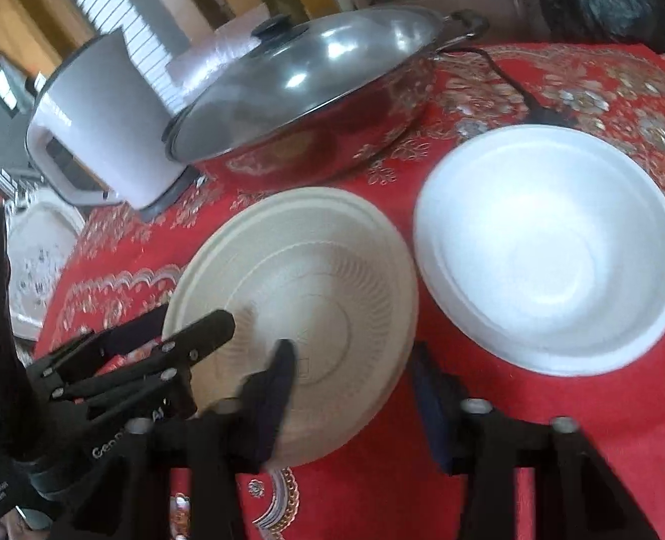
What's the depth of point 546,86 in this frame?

The camera sees point 546,86 at a depth of 8.0in.

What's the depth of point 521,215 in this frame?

The camera sees point 521,215 at a depth of 5.8in.

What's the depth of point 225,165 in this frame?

The camera sees point 225,165 at a depth of 7.7in.

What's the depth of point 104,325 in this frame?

The camera sees point 104,325 at a depth of 11.8in.

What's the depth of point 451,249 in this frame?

The camera sees point 451,249 at a depth of 5.2in.

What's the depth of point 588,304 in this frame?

The camera sees point 588,304 at a depth of 4.5in.

